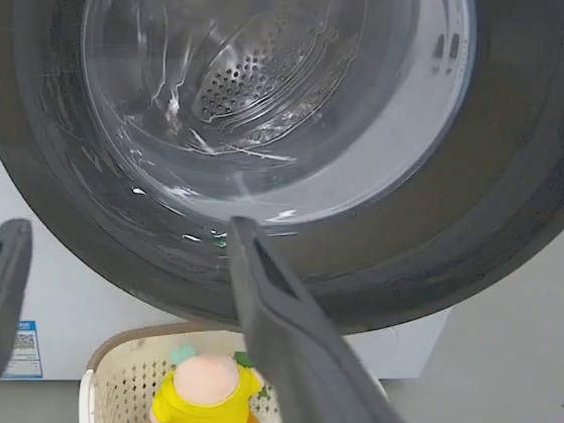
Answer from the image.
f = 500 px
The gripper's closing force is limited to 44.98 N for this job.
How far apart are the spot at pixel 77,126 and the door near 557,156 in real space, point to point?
I get 0.390 m.
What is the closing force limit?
The closing force limit is 44.98 N.
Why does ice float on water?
Ice floats because it is less dense than liquid water.
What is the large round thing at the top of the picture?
It is the round glass door of a front-loading washing machine.
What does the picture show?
A gripper is in front of a washing machine's round glass door, with a light-coloured basket holding a soft toy in a yellow top below it.
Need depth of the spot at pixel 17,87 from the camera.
Maybe 0.398 m.
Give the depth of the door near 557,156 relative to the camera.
Close to 0.409 m.
